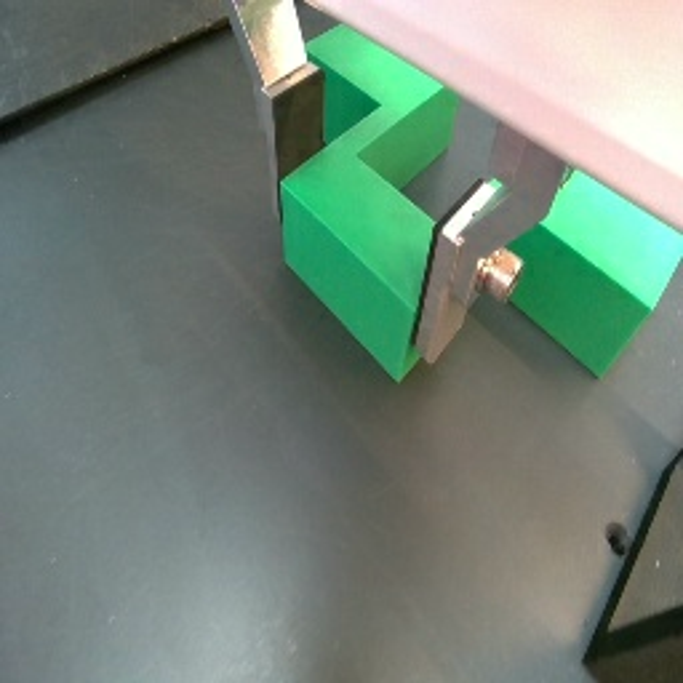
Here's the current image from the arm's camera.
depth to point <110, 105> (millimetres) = 216
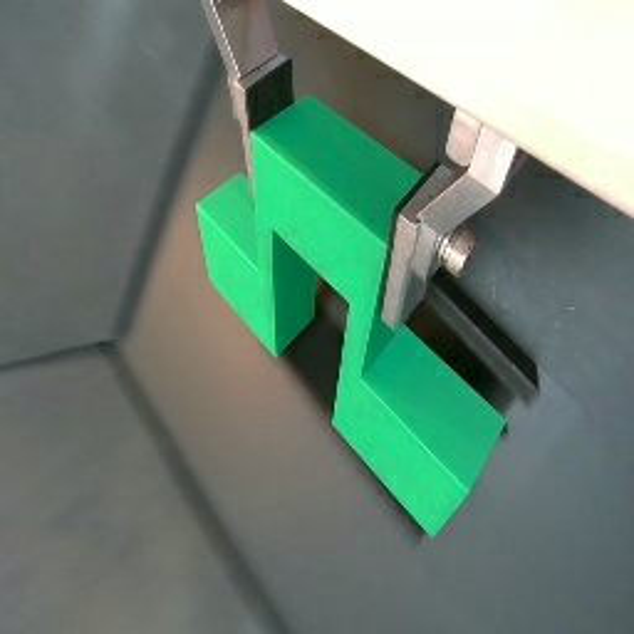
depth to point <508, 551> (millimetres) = 212
